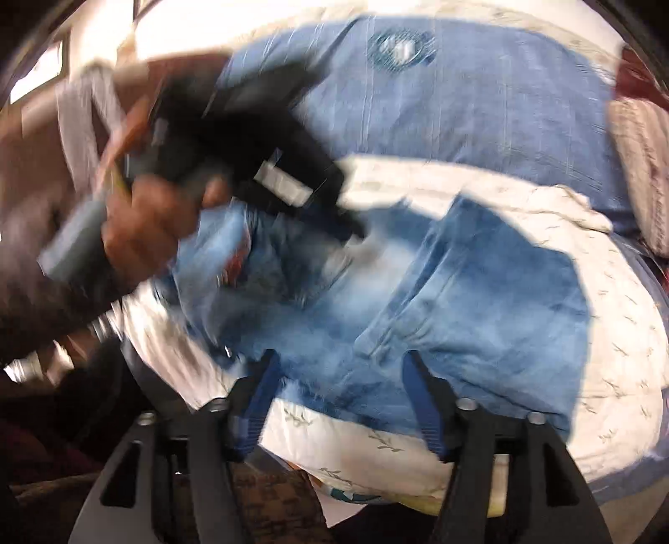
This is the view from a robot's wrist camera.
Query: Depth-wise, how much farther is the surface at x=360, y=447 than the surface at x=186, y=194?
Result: 29 millimeters.
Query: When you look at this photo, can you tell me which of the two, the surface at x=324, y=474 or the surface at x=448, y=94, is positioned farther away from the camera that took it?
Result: The surface at x=448, y=94.
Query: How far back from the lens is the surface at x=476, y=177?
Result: 397 millimeters.
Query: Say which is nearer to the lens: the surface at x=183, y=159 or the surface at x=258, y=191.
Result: The surface at x=183, y=159.
